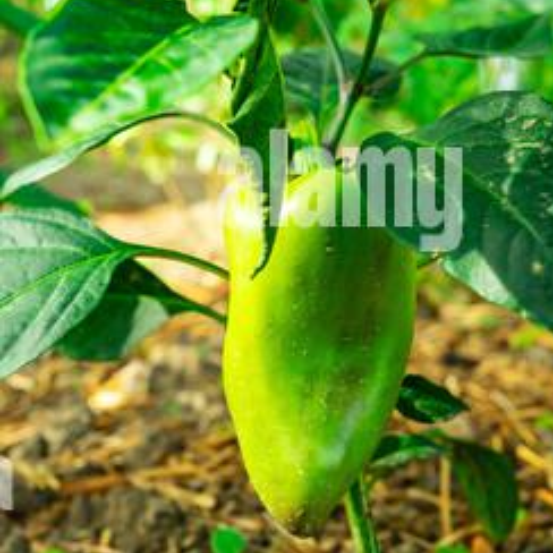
How far is the green leaf seen at x=526, y=216 from me, looking through this camera (centimeters)? Round it.
The green leaf seen at x=526, y=216 lies at roughly 50 cm from the camera.
When you look at this photo, can you tell me which of the two, the spot at pixel x=520, y=284 or the spot at pixel x=98, y=547, is positioned farther away from the camera that took it?
Of the spot at pixel x=520, y=284 and the spot at pixel x=98, y=547, the more distant from the viewpoint is the spot at pixel x=98, y=547.
What's the depth of the pepper fruit in this frame (centimeters)? Round it.
The range from the camera to the pepper fruit is 53 cm.
Estimate depth: the spot at pixel x=288, y=422. Measure in centimeters. Round it.
The depth of the spot at pixel x=288, y=422 is 53 cm.
Distance from the green leaf seen at x=526, y=216 to the pepper fruit seen at x=316, y=345 (centimeters)? Round it.
distance from the pepper fruit seen at x=316, y=345 to the green leaf seen at x=526, y=216 is roughly 8 cm
